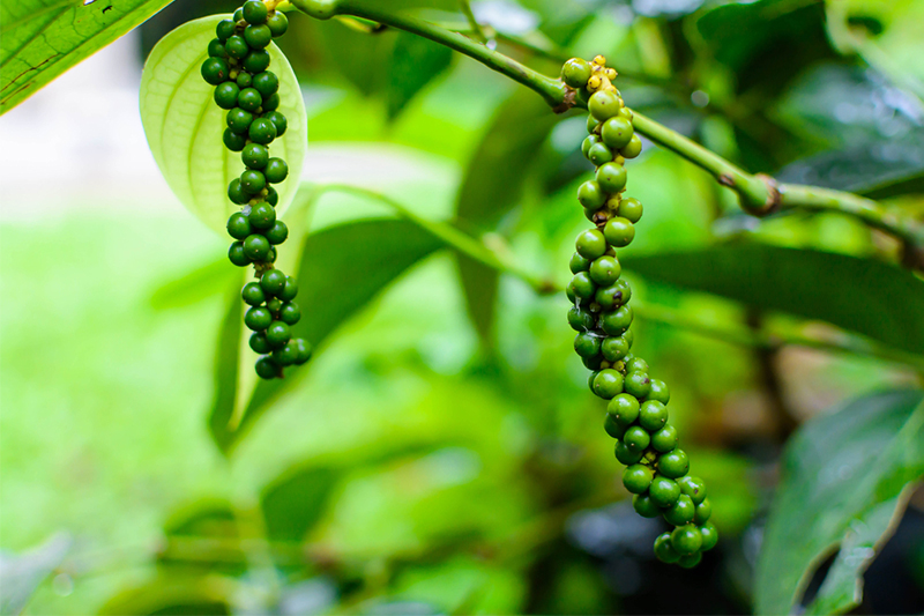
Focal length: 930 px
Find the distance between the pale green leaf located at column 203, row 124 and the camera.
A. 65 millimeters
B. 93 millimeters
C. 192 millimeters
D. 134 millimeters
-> C.
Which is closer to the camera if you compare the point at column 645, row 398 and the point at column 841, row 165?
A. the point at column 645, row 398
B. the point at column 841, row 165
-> A.
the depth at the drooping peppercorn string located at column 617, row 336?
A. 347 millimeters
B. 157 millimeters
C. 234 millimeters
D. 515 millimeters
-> B.
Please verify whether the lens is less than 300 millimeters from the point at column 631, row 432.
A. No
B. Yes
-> B.
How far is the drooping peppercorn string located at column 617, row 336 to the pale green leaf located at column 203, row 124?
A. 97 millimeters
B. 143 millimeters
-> A.
